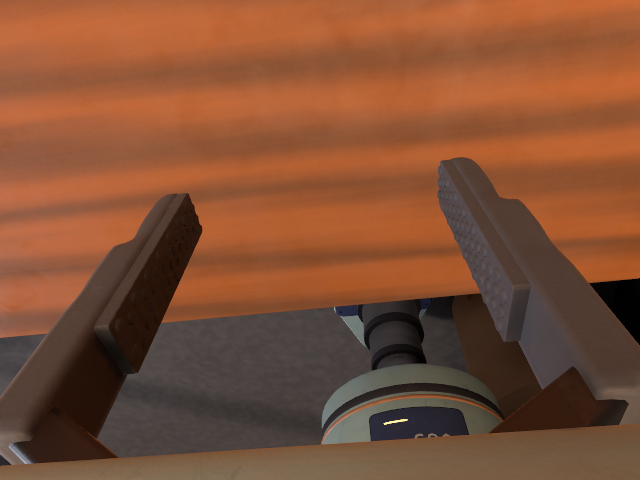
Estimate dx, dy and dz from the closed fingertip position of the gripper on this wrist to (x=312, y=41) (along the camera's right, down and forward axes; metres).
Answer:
(-0.003, -0.106, 0.109)

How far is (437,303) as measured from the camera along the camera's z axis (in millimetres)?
1690

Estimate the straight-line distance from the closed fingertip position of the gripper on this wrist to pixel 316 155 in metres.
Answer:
0.158

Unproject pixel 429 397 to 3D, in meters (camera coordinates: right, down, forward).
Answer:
(0.174, 0.251, 0.643)

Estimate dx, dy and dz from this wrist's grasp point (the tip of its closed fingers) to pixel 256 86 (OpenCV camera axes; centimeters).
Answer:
(-3.9, -8.4, 12.5)

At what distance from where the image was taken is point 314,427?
223.3cm

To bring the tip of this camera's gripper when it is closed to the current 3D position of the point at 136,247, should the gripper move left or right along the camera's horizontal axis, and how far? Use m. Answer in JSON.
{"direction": "left", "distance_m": 0.046}

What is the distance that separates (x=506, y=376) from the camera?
1.184 metres

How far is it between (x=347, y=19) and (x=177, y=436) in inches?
100.72

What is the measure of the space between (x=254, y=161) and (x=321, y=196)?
55mm

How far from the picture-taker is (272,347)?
73.37 inches

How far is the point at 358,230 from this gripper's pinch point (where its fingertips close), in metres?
0.189

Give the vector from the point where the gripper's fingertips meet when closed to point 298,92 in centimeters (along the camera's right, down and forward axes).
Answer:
(-1.2, -8.1, 12.7)

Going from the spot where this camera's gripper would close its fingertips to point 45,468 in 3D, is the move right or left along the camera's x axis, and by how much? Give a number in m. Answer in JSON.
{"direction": "left", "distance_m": 0.028}

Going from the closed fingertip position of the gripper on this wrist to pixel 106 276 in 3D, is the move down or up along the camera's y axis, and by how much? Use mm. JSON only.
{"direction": "down", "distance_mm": 23}

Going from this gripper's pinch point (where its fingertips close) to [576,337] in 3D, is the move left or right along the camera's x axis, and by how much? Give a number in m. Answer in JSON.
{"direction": "right", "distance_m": 0.043}

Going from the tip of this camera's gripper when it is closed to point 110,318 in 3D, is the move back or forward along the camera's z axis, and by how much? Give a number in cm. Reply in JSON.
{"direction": "back", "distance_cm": 4.8}

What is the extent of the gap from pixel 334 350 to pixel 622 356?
1.874m

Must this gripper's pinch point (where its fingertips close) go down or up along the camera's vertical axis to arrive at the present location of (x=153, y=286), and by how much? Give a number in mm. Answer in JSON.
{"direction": "down", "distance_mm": 26}

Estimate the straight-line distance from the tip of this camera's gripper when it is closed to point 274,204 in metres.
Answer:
0.177
